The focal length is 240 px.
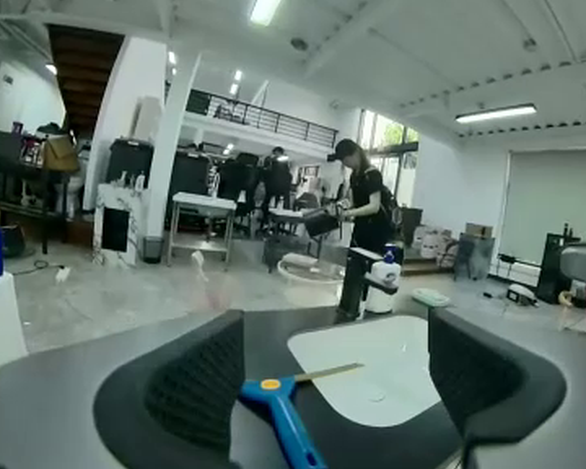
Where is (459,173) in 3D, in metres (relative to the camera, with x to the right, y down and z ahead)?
(3.741, -1.297, 4.634)

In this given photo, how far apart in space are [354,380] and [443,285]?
394.6cm

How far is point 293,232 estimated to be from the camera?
160.53 inches

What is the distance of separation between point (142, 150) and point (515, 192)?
6595mm

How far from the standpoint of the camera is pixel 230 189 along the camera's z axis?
11.429 ft

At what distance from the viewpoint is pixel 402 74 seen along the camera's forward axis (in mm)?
2825

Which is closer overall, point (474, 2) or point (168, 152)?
point (474, 2)

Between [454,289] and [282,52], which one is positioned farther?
[454,289]

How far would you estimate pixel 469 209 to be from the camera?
14.804 ft

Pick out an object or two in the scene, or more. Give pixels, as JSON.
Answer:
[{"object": "squeegee", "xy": [287, 422]}]

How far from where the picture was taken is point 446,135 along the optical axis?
4.383m

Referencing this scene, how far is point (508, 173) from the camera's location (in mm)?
3810

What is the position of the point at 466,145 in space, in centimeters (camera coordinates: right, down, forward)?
(388.5, -192.9, 444.6)

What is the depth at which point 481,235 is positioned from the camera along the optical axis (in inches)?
163.79

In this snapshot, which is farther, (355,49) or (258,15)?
(355,49)

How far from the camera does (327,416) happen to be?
35.9cm

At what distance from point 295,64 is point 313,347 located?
387.2cm

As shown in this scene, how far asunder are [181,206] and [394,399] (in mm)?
3320
